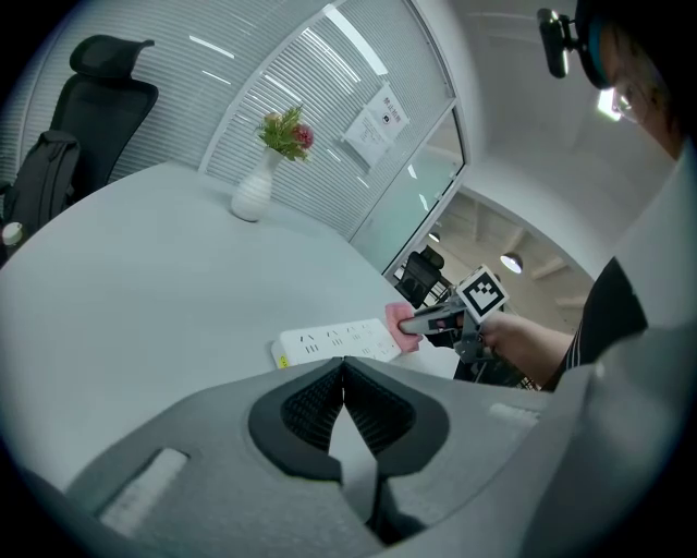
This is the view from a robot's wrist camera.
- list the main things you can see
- A table with a vase of flowers, a power strip and a pink cloth, plus office chairs, a backpack, a sign on the glass wall and a person using a gripper.
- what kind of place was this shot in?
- an office or meeting room
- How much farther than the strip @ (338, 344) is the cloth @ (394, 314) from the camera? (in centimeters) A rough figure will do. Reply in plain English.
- Seen from the camera, the cloth @ (394, 314) lies further off than the strip @ (338, 344) by about 11cm.
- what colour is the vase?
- white
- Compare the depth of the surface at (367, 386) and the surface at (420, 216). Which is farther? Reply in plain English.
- Comparing the surface at (367, 386) with the surface at (420, 216), the object at greater depth is the surface at (420, 216).
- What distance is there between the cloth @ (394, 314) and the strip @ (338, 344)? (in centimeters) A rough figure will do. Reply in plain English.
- The direct distance between the cloth @ (394, 314) and the strip @ (338, 344) works out to 16cm.
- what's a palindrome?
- It's a word or phrase that reads the same forwards and backwards, like 'level'.
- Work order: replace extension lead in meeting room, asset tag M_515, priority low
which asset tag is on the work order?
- M_515
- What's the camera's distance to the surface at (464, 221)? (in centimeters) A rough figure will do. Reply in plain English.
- Relative to the camera, the surface at (464, 221) sits at a depth of 392cm.
